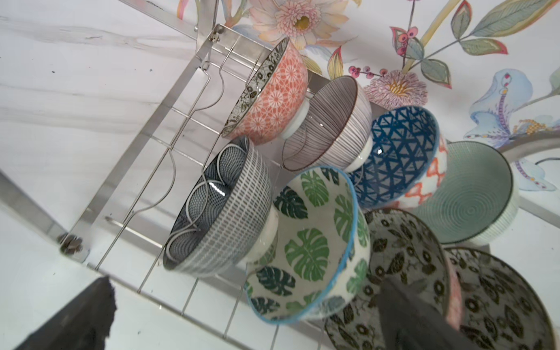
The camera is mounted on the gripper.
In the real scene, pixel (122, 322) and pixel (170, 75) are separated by 272mm, point to point.
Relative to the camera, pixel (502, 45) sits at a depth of 353mm.
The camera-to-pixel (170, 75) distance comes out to 347mm.
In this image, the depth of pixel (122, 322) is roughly 237mm.
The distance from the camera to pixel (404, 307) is 92mm.
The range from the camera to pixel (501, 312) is 276mm.
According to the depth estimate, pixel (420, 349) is 88mm from the camera.
